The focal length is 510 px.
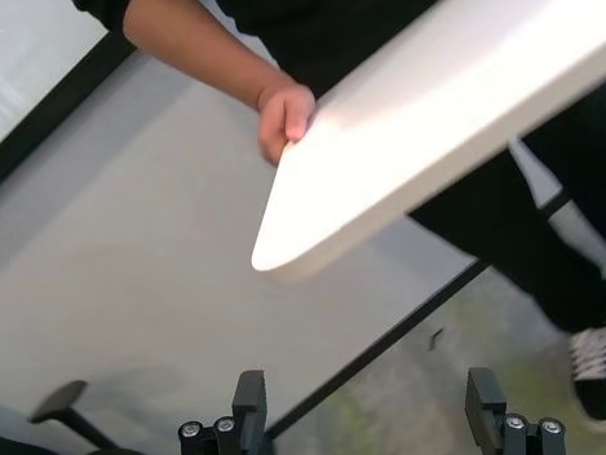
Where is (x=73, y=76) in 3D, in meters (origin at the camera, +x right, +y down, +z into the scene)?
(-0.457, -0.298, 1.053)

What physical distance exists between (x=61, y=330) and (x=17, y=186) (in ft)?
1.245

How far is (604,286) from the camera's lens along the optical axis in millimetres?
893

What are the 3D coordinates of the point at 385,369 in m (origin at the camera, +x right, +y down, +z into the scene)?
(0.234, 0.399, 1.395)

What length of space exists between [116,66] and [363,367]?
100.5cm

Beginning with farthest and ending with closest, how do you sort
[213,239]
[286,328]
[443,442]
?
[286,328], [213,239], [443,442]

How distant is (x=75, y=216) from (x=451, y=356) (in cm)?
96.3

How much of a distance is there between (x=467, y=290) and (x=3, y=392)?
1.264 m

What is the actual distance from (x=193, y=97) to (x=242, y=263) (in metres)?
0.415

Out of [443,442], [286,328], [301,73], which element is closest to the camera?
[301,73]

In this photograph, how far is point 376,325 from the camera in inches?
56.73

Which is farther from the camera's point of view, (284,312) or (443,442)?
(284,312)

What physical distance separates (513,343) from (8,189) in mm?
1182

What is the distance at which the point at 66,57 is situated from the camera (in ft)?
3.422

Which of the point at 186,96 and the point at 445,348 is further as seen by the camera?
the point at 445,348

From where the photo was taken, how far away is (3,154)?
108.8 centimetres

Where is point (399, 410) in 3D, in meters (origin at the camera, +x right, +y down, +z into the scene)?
(0.247, 0.466, 1.253)

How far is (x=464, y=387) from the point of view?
3.816ft

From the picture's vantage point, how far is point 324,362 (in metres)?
1.465

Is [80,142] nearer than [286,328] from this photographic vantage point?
Yes

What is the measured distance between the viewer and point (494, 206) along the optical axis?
723 millimetres

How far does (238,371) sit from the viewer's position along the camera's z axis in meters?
1.424

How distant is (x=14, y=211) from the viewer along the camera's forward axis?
114.9 centimetres
